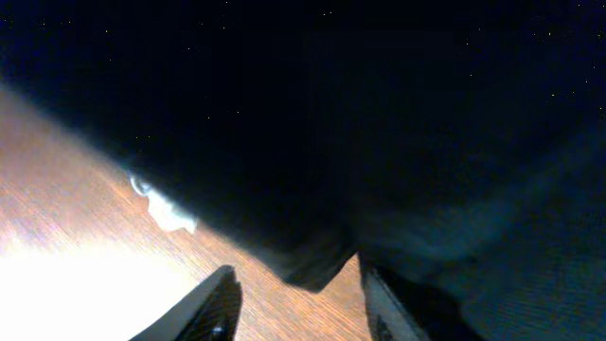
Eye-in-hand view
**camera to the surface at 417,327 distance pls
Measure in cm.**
6.0cm

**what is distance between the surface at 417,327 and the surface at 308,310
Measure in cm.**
21.9cm

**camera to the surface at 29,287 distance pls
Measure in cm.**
32.7cm

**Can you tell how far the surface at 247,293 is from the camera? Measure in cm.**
27.7cm

